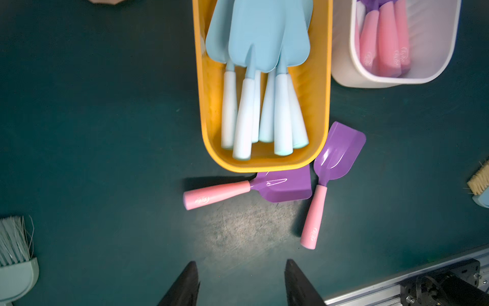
For alignment with the pink handle located at column 197, row 198, would you move the gripper left or right?
(A) right (B) left
Answer: (B) left
Does the end effector need a leftward or rightward shift to align with the purple shovel located at column 345, row 141?
(A) right (B) left
Answer: (A) right
How far is the pink handle located at column 197, row 198 beyond where the jaws currently end, along the gripper axis?
(A) 0.136 m (B) 0.299 m (C) 0.062 m
Answer: (A) 0.136 m
Measured only along the gripper's pointing direction, how far away from the fingertips is the purple shovel located at column 345, row 141?
(A) 0.212 m (B) 0.392 m (C) 0.114 m
Answer: (A) 0.212 m
